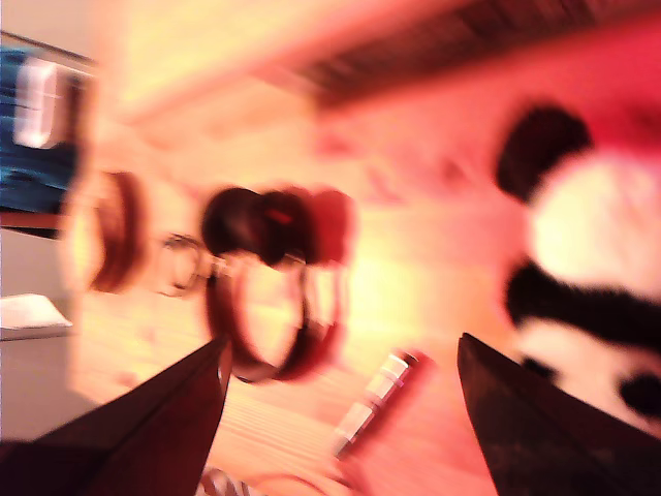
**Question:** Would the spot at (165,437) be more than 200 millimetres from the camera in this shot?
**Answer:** no

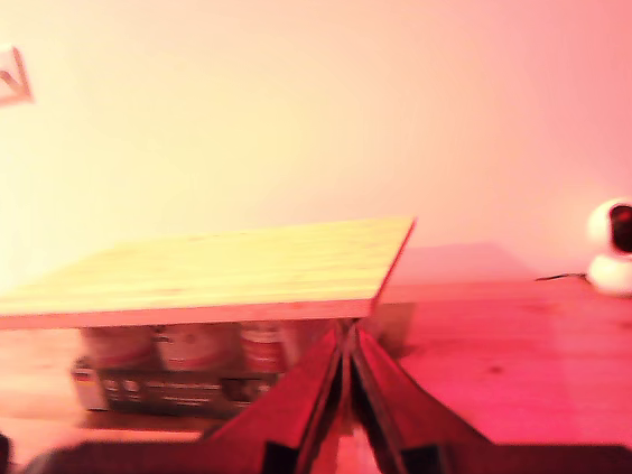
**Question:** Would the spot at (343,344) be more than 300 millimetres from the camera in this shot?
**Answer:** no

